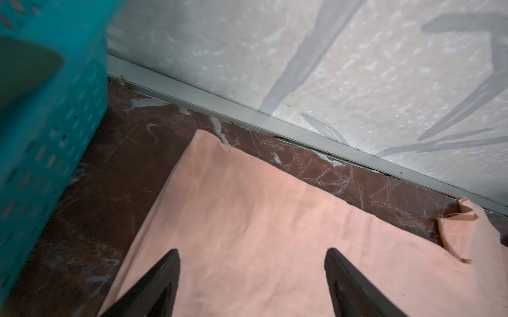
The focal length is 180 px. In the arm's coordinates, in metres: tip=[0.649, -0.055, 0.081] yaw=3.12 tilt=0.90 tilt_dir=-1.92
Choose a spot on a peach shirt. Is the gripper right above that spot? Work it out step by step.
Peach shirt: pixel (248, 209)
Where the gripper would land: (223, 251)
Gap right in the picture ~ 0.021 m
Gap up in the picture ~ 0.031 m
Picture right, in the arm's axes = (cos(yaw), sin(yaw)) = (cos(3.12), sin(3.12)) = (-1.000, 0.022)
Picture up, in the arm's axes = (-sin(yaw), cos(yaw)) = (-0.022, -1.000)
Move = gap right * picture right + gap up * picture up = 0.021 * (-1.000, 0.022) + 0.031 * (-0.022, -1.000) = (-0.022, -0.031) m
Goal = tip + move = (0.649, -0.055) + (-0.022, -0.031) = (0.627, -0.086) m
Length of the move = sqrt((-0.022)**2 + (-0.031)**2) = 0.038 m
Lined up (within 0.02 m)? 0.038 >= 0.02, so no
